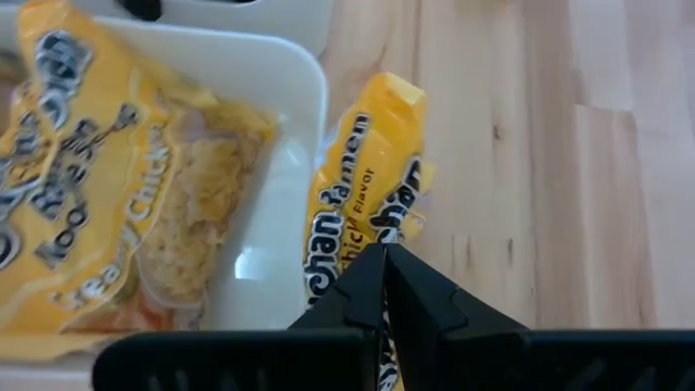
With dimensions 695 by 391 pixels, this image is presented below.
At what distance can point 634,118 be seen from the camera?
245 millimetres

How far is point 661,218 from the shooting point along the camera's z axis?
0.754 feet

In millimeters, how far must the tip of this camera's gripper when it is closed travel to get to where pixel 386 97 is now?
53

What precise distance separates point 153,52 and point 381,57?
0.144 meters

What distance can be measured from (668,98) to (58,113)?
0.356 meters

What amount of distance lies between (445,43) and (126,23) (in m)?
0.194

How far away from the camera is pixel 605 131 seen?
24.1cm

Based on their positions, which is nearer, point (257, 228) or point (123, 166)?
point (123, 166)

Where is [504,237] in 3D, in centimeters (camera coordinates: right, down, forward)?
(9.6, 2.4, 21.8)

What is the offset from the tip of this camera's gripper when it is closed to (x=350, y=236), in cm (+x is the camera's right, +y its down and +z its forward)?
(-1.0, -0.7, 0.5)

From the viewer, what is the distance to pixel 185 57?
151 millimetres

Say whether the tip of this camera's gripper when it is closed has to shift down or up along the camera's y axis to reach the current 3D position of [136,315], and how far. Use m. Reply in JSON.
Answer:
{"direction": "down", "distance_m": 0.027}

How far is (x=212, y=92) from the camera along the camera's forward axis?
0.172 m

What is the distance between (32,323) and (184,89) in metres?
0.107

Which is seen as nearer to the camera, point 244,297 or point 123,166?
point 123,166

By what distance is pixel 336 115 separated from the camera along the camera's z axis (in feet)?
0.743

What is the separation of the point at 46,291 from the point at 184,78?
101 millimetres

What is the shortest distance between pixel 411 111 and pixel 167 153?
0.102m

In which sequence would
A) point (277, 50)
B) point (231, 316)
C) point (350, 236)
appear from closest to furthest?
point (350, 236)
point (277, 50)
point (231, 316)

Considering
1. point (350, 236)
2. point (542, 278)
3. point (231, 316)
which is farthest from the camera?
point (542, 278)

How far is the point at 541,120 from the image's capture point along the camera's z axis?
239mm

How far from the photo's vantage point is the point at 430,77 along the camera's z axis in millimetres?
239

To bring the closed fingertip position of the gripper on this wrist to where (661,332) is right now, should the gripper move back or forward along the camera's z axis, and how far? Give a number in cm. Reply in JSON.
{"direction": "back", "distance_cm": 7.3}

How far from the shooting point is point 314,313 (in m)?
0.064

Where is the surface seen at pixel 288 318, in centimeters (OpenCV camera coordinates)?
(-3.5, 6.7, 19.6)

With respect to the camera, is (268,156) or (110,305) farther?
(268,156)

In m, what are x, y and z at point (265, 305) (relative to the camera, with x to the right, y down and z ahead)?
(-0.047, 0.059, 0.196)
